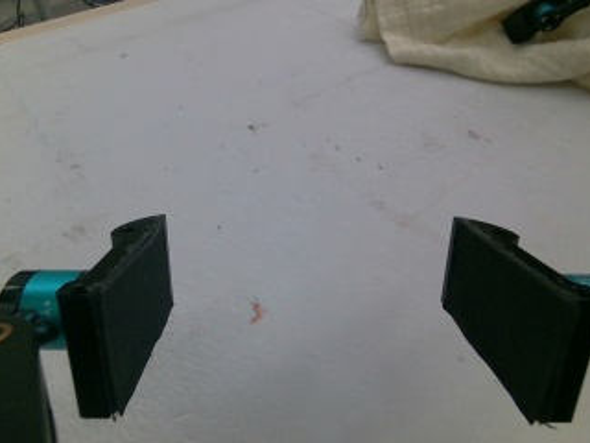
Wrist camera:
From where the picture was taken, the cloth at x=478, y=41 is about 32 cm away.
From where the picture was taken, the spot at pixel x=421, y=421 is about 15 cm away.
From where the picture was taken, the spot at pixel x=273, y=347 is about 17 cm away.
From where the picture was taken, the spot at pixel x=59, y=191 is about 22 cm away.
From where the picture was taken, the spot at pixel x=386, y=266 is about 20 cm away.
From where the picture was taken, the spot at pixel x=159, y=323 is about 9 cm away.
